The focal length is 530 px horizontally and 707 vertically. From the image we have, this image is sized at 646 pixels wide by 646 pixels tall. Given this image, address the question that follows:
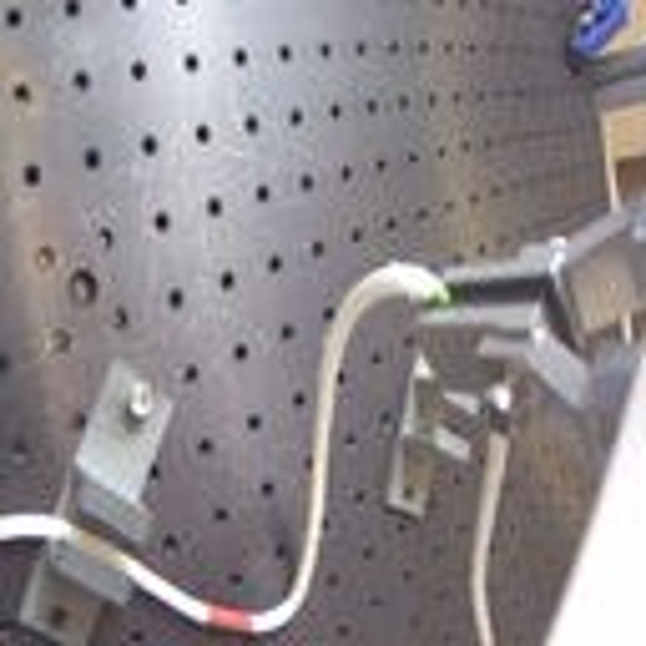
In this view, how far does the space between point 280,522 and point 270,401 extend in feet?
0.143

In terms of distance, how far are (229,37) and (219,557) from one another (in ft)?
0.575

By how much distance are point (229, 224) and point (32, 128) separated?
0.293ft

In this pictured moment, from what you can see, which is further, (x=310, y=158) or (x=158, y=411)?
(x=310, y=158)

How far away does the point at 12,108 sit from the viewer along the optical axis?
0.560 feet

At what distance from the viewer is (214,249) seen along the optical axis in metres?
0.222

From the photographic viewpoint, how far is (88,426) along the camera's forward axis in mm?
187

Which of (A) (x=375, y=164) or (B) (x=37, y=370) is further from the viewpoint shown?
(A) (x=375, y=164)

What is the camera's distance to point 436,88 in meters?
0.303

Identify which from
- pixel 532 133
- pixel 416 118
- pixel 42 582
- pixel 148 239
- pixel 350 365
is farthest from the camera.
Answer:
pixel 532 133

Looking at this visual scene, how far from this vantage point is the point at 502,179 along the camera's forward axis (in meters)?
0.341

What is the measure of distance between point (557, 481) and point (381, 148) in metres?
0.249

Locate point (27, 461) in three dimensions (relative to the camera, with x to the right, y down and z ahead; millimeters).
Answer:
(-113, 38, 176)

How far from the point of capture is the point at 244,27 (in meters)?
0.229

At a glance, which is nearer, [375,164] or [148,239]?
[148,239]

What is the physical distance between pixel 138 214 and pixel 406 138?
0.504ft

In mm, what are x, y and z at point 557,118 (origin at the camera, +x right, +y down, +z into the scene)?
(185, -126, 389)

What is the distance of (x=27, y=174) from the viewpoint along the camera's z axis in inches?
7.69

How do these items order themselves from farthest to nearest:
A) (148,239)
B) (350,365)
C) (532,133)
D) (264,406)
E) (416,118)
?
(532,133)
(416,118)
(350,365)
(264,406)
(148,239)

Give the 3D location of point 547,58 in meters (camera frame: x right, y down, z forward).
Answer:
(0.178, -0.164, 0.383)

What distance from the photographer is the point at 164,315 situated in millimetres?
209

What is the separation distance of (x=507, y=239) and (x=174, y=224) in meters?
0.226

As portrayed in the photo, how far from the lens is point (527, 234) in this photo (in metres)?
0.358
